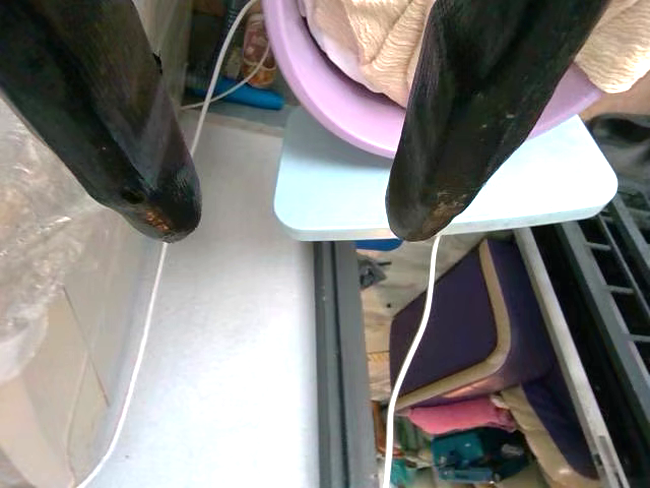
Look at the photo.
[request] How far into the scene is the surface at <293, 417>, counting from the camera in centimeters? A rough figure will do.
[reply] 70 cm
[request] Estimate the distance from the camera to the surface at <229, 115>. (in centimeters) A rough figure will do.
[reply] 103 cm
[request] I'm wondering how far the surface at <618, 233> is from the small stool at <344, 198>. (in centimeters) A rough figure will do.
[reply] 112 cm
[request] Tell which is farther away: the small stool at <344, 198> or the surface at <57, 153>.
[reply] the small stool at <344, 198>
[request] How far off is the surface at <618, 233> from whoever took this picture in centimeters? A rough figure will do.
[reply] 119 cm
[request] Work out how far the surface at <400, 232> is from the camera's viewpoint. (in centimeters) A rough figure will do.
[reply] 10 cm
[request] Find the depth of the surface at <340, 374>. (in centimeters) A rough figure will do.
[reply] 71 cm
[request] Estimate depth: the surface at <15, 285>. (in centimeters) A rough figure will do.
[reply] 18 cm
